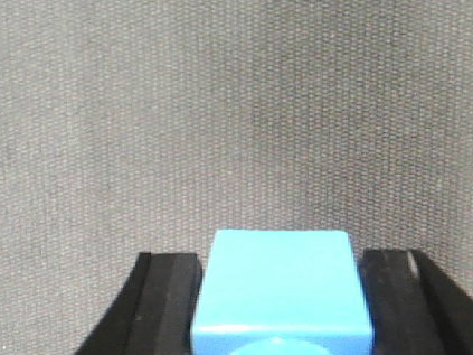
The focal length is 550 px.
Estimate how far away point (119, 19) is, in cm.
19.2
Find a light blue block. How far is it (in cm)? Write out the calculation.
Position in the image: (282, 329)
Edges: (191, 329), (371, 329)
Apparent size = 371 - 191 = 180 px
Real size ≈ 2.8 cm
Depth = focal length · real size / apparent size = 550 · 2.8 / 180 = 8.6 cm
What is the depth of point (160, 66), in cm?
19.4
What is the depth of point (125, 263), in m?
0.206
